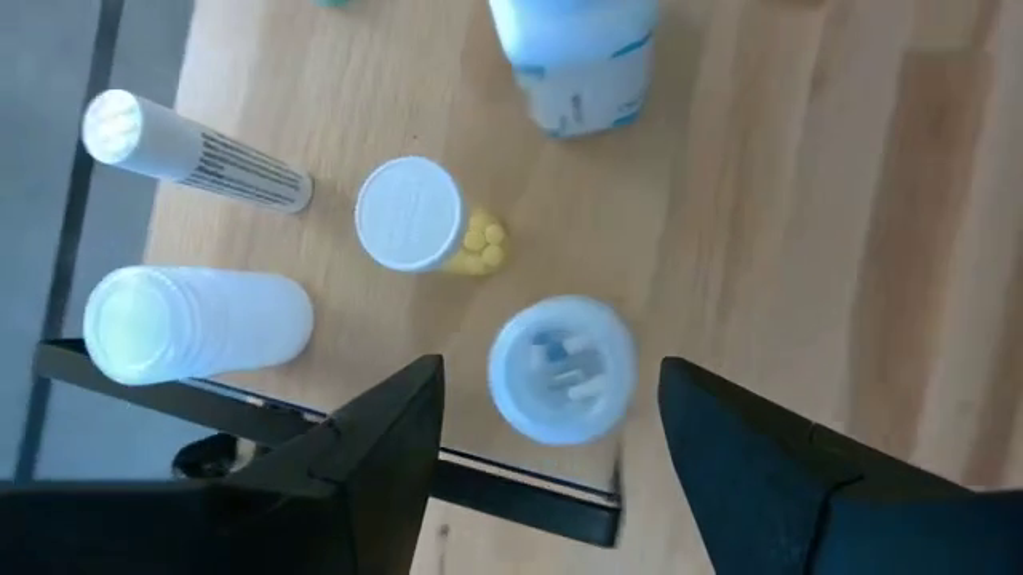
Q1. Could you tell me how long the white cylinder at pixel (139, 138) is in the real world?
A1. Approx. 71mm

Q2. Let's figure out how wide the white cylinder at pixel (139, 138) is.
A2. Approx. 16mm

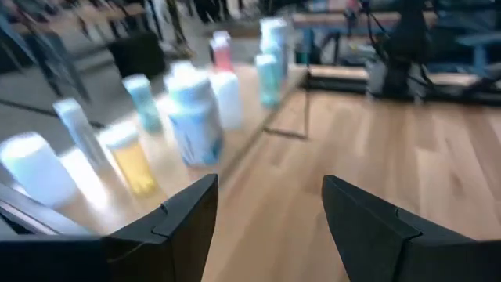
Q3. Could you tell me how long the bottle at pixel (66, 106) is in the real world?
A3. Approx. 76mm

